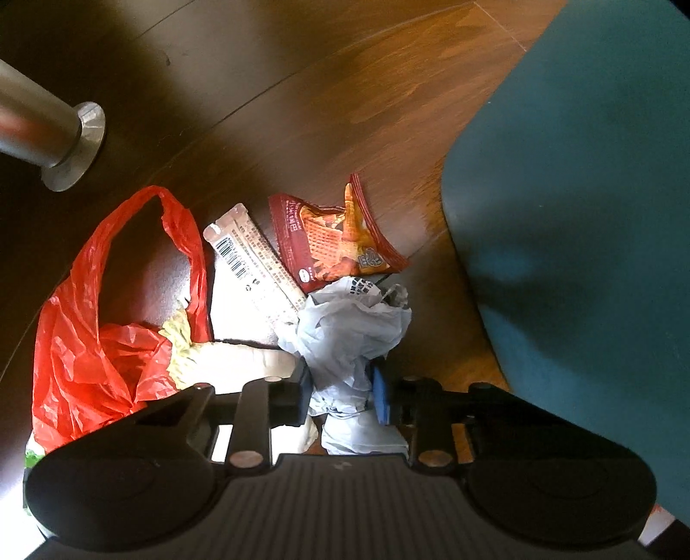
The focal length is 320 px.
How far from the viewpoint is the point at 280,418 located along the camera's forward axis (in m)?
0.10

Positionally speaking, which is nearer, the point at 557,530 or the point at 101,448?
the point at 557,530

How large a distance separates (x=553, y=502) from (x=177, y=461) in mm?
75

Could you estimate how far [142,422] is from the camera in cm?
7.3

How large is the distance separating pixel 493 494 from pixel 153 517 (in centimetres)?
6.2

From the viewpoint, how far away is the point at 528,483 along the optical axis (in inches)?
1.91

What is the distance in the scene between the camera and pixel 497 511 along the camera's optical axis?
0.04 m

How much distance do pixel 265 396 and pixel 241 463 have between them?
31 mm

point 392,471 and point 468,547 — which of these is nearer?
point 468,547

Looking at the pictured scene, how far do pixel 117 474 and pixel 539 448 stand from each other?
3.60 inches

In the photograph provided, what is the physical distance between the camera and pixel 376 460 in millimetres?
63

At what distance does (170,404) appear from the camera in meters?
0.08

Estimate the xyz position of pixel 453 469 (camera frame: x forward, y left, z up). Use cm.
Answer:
(5.9, -2.5, -3.6)

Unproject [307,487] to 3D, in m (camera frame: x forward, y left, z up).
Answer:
(0.055, 0.005, -0.036)

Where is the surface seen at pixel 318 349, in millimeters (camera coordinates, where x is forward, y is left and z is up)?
(134, 7, -22)

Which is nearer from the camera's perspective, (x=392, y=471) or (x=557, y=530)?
(x=557, y=530)

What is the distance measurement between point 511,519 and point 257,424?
62mm

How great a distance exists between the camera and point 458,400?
0.290ft

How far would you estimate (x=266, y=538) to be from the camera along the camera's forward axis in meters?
0.04

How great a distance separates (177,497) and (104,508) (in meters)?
0.01

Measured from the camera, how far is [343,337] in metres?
0.13
